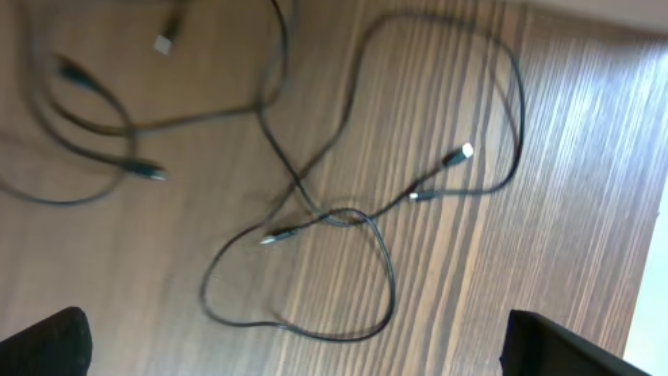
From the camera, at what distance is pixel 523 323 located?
0.095m

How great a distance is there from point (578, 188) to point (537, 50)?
12.5cm

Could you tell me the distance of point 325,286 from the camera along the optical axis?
0.395 meters

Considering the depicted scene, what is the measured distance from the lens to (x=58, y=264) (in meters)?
0.395

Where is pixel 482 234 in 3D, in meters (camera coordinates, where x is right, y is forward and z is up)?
(0.128, 0.393, -0.040)

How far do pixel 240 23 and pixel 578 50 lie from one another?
0.298 meters

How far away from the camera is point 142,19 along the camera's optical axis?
38.7 centimetres

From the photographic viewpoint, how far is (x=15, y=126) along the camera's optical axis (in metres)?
0.391

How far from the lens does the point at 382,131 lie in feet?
1.281

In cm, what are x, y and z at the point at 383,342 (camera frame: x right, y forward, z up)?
(4.3, 39.6, -13.6)

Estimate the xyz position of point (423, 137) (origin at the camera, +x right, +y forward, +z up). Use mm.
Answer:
(78, 390, 45)

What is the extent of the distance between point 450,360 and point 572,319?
0.362 ft

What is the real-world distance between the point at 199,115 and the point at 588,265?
36.7 cm

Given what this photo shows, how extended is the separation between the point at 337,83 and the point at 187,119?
0.140 m

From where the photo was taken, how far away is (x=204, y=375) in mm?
397

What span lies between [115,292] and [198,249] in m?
0.089

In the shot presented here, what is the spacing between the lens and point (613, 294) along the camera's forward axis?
0.395m

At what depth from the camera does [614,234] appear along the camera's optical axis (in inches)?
15.50
